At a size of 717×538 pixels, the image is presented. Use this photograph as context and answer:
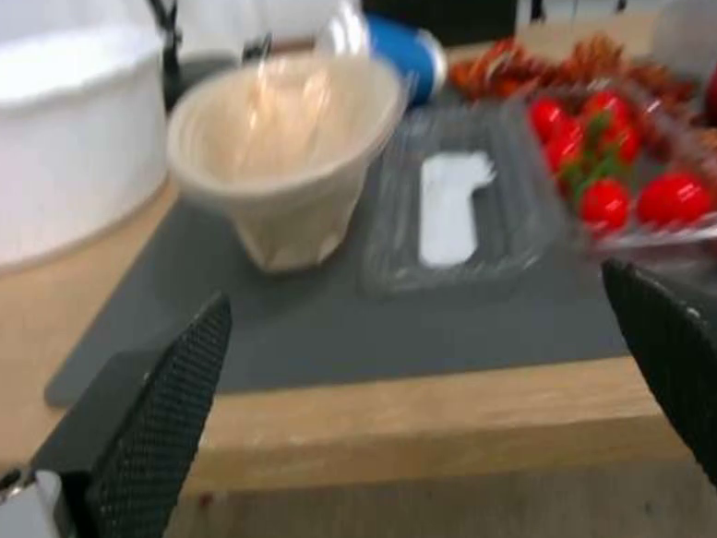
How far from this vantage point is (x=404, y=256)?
27.8 cm

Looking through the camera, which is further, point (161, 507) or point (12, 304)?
point (12, 304)

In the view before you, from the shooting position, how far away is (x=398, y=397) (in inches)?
8.04

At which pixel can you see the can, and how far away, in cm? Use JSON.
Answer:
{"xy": [402, 53], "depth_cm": 44.2}

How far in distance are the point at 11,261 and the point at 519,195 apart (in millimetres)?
358

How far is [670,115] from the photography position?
0.307m

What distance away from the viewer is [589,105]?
355mm

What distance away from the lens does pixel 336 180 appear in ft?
0.713

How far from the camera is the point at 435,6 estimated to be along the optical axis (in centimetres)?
63.9

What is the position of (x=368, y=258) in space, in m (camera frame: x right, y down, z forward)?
(0.007, -0.005, 0.276)

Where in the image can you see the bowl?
(289,161)

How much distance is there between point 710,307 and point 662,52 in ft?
1.586

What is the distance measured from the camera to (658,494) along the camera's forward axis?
1.022 meters

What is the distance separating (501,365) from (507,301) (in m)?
0.038

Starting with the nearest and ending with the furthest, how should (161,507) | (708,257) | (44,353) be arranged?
1. (161,507)
2. (708,257)
3. (44,353)

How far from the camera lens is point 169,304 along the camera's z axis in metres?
0.279

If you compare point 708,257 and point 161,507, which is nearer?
point 161,507

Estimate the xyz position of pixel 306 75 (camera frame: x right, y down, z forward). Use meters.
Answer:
(-0.043, -0.122, 0.379)

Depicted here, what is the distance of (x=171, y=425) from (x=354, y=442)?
0.113 m
